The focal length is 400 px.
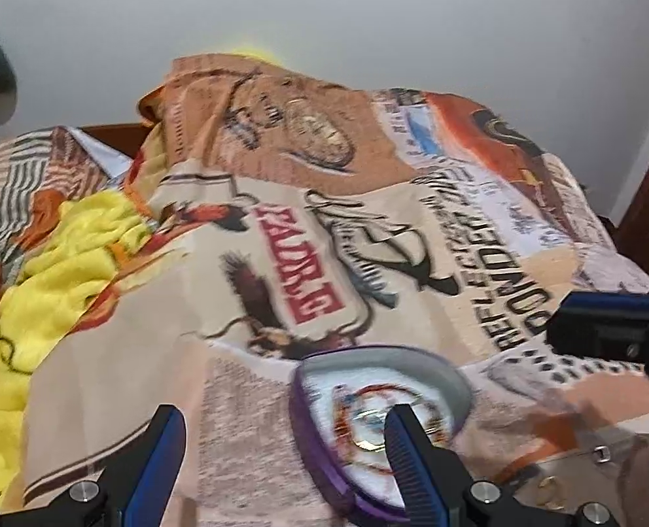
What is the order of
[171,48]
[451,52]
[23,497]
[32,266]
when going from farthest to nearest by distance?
[451,52]
[171,48]
[32,266]
[23,497]

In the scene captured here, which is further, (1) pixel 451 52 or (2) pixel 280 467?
(1) pixel 451 52

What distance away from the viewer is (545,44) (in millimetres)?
1315

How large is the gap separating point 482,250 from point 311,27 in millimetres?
1211

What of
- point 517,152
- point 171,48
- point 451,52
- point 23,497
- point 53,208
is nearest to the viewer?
point 23,497

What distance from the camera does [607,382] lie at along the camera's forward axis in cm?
22.2

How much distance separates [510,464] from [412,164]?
1.743 feet

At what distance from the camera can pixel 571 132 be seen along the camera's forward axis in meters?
1.602

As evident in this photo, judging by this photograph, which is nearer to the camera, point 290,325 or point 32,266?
point 290,325

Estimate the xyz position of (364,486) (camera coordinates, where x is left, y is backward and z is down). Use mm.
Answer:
(-19, -153, 95)

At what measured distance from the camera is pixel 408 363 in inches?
8.95

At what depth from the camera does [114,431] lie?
192mm

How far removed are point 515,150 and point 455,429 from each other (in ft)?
2.260

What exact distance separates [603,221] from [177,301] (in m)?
2.492

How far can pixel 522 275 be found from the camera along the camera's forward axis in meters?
0.342

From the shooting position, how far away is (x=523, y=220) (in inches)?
16.16

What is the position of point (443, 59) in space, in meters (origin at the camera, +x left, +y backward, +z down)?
(-0.466, -1.362, -0.794)

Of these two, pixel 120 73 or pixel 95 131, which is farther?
pixel 120 73

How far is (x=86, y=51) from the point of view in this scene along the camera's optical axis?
1.115 m

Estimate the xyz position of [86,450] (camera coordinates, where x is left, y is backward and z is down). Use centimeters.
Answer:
(13.9, -18.6, 10.7)

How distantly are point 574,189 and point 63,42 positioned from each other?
1.596 m

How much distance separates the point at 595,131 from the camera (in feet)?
5.251

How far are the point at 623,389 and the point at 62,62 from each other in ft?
5.519
